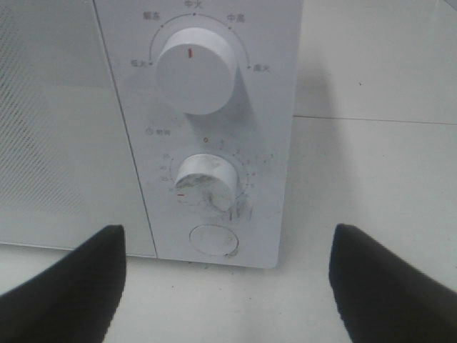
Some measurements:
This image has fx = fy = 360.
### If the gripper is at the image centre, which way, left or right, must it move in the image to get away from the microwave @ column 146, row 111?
right

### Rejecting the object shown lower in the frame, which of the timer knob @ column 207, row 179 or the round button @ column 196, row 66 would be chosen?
the round button

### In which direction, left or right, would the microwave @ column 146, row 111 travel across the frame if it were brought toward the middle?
right

